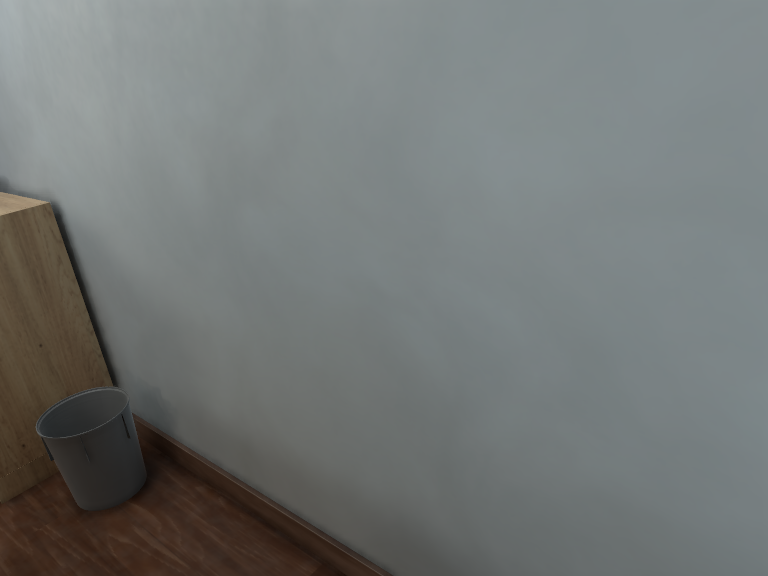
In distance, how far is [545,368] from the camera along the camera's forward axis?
795 millimetres

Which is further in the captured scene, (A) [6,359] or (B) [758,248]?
(A) [6,359]

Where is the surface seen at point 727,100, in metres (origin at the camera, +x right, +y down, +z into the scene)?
(0.317, -0.173, 0.545)

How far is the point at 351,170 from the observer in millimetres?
891

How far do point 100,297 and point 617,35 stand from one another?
1.61 meters

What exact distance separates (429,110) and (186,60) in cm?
53.4

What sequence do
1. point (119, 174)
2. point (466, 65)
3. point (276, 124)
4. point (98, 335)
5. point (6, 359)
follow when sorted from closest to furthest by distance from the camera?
point (466, 65) < point (276, 124) < point (119, 174) < point (6, 359) < point (98, 335)

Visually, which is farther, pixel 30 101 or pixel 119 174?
pixel 30 101

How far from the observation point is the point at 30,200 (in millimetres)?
1742

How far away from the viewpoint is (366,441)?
1.14m

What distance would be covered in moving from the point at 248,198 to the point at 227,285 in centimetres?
24.5

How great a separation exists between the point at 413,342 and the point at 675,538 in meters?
0.44

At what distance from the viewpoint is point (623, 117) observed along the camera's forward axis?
61.0 centimetres

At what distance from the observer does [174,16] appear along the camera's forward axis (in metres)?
1.03

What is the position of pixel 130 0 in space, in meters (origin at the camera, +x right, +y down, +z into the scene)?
(-0.469, -0.532, 1.095)

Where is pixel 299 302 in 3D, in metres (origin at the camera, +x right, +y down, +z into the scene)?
(-0.158, 0.027, 1.107)

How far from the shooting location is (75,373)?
5.998 ft

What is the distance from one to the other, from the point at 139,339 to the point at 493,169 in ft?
4.26

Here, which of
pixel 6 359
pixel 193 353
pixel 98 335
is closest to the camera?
pixel 193 353

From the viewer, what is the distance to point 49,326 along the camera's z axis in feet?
5.73

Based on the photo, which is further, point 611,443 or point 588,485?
point 588,485

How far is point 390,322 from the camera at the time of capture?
96.2cm

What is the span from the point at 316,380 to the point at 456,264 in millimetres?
467
